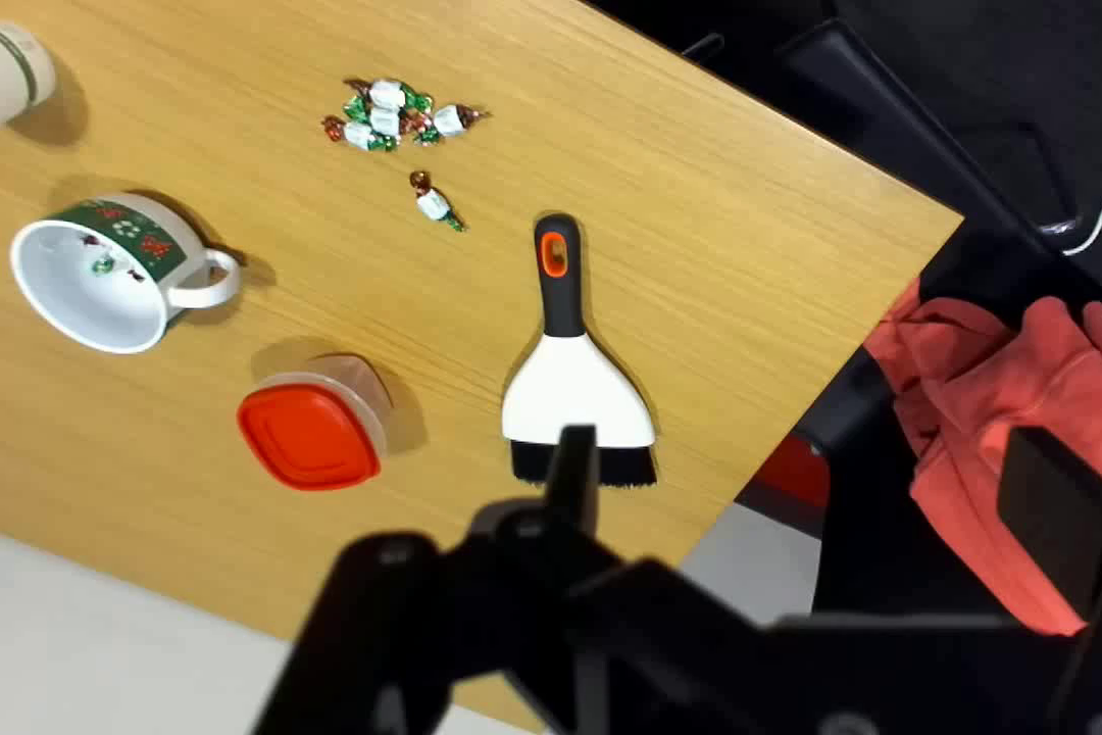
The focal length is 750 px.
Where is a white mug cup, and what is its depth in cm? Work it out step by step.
Pixel: (142, 236)
Edges: (41, 316), (190, 224)
Span in pixels = sqrt((190 - 41)^2 + (316 - 224)^2) = 175 px
Real span ≈ 14.9 cm
Distance from the camera = focal length * real span / span in pixels = 750 * 14.9 / 175 = 63.9 cm
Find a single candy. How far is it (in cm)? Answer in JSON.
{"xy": [433, 204], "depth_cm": 60.5}
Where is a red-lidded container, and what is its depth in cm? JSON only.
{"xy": [308, 437], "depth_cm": 68.2}
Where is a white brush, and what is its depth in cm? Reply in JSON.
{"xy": [575, 392], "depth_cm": 70.0}
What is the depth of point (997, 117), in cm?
127.5
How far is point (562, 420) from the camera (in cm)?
72.2
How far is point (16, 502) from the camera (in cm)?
91.0
